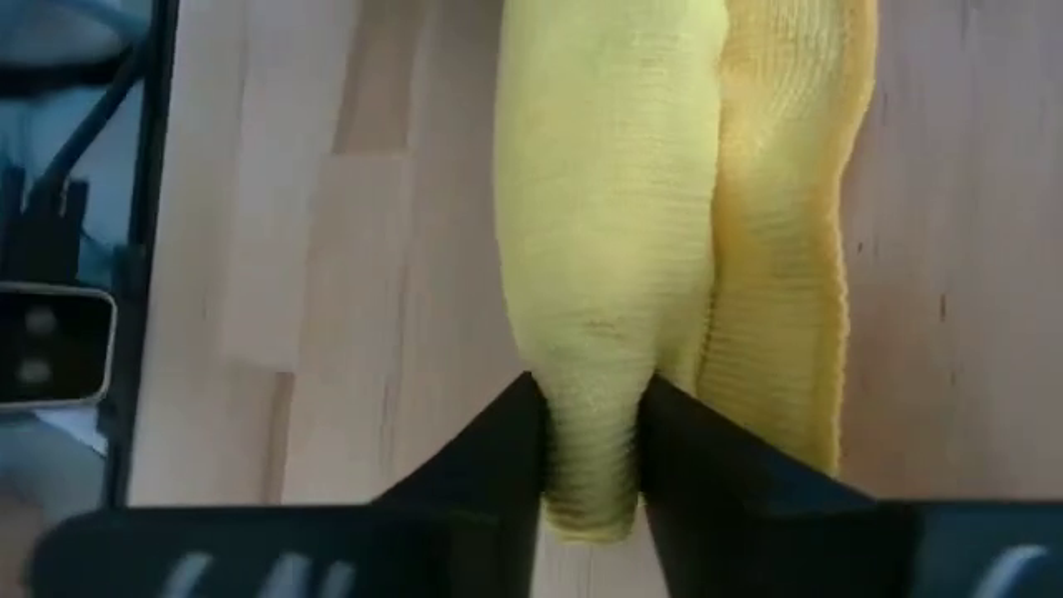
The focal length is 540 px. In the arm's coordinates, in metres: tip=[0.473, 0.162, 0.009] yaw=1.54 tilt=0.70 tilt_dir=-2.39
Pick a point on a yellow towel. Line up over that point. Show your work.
Yellow towel: pixel (633, 306)
Going straight down, the gripper lands at: (584, 392)
Gap right in the image: about 0.014 m
Gap up in the image: about 0.015 m
Image right, in the arm's axes = (cos(yaw), sin(yaw)) = (cos(1.54), sin(1.54)) = (0.031, 1.000)
Image up, in the arm's axes = (-sin(yaw), cos(yaw)) = (-1.000, 0.031)
Move = gap right * image right + gap up * image up = 0.014 * (0.031, 1.000) + 0.015 * (-1.000, 0.031) = (-0.015, 0.014) m
Goal = tip + move = (0.473, 0.162) + (-0.015, 0.014) = (0.458, 0.176) m
Length of the move = sqrt((-0.015)^2 + 0.014^2) = 0.021 m
Lined up before moving (within 0.02 m)? 0.021 >= 0.02, so no
